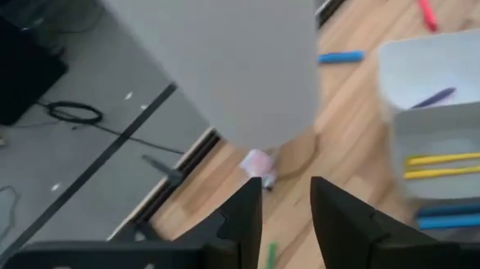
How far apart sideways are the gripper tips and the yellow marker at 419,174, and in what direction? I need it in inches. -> 9.7 right
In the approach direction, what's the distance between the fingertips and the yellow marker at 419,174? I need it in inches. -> 11.8
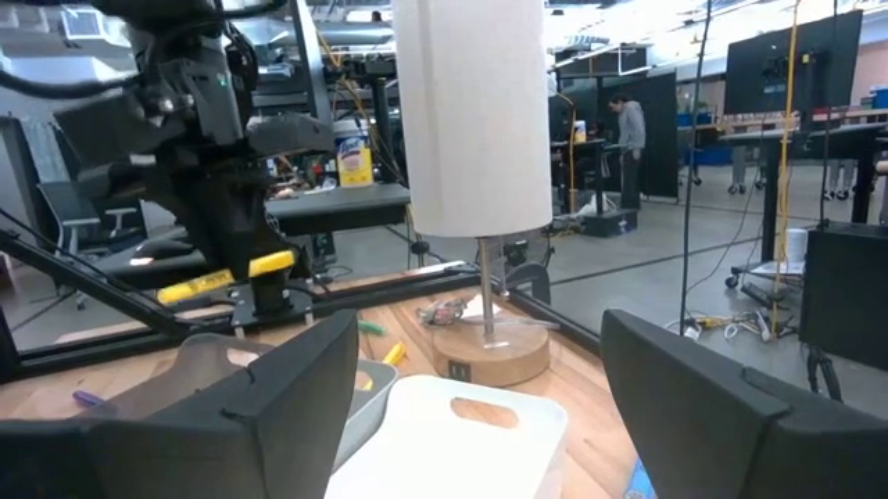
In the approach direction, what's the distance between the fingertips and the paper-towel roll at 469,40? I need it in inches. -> 13.0
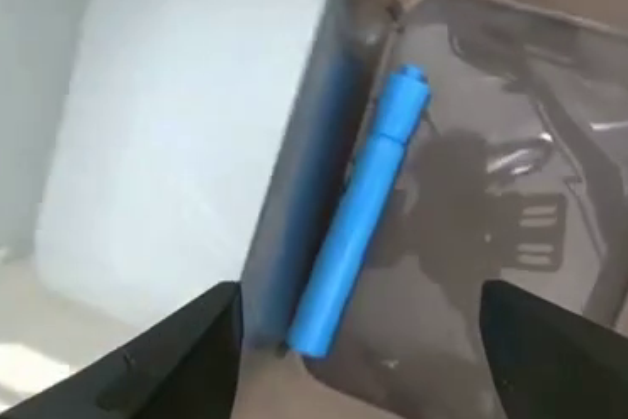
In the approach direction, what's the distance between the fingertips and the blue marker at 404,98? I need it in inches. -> 4.5
